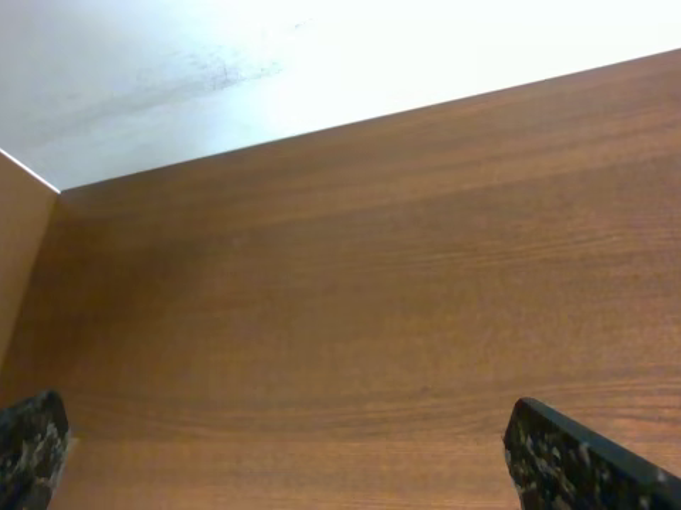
What's the distance from my viewpoint to the spot at (119, 258)?
26.5 inches

What distance is the spot at (88, 163) from the camera at?
28.9 inches

Find the depth of the spot at (61, 196).
30.9 inches

Could you estimate how far the spot at (14, 476) is from the camera?
2.9 inches

How far does the spot at (353, 417) lie from the point of view of this shot?
18.8 inches

What's the depth of the spot at (376, 81) in this frame?
24.1 inches

